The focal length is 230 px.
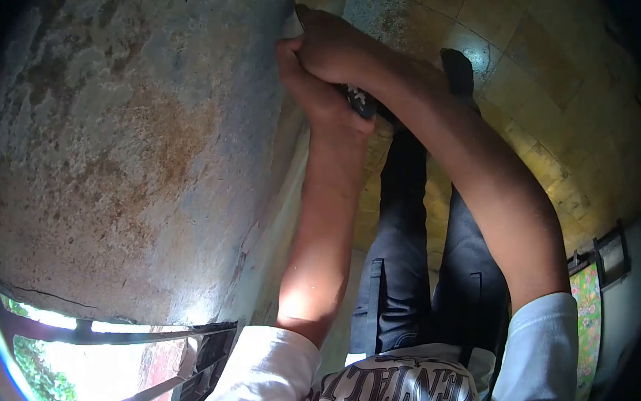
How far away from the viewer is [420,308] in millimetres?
415

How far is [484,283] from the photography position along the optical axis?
31.2 cm

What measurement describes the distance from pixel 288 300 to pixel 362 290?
272mm

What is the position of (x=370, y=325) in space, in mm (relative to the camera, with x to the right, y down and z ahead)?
(106, 261, 410)

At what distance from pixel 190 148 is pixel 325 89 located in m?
0.12

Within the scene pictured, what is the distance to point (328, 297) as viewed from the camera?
25.4 cm

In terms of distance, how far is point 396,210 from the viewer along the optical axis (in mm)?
549

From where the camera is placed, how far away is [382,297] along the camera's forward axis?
1.430 ft

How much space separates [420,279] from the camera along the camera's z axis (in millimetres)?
459

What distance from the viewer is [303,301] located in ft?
0.83

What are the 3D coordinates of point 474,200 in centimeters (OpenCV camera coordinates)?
(12.4, 0.0, 15.0)

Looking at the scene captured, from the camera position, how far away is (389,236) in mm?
514

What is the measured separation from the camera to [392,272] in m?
0.47

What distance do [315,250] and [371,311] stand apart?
28.6 cm

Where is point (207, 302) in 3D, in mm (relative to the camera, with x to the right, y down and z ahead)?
(-167, 152, 277)
